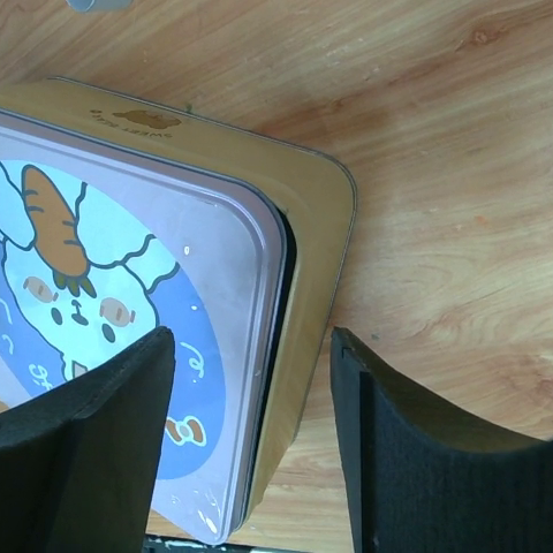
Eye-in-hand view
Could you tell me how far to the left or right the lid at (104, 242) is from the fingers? left 5.7 centimetres
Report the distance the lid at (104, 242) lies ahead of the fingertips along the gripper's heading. 4.9 centimetres
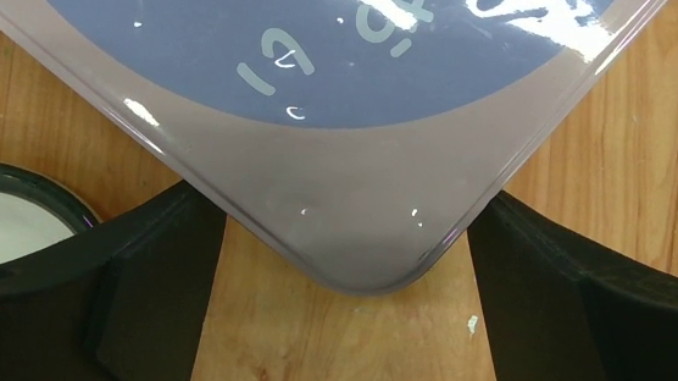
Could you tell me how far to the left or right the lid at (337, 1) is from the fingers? left 0.2 centimetres
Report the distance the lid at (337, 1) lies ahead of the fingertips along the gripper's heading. 1.0 centimetres
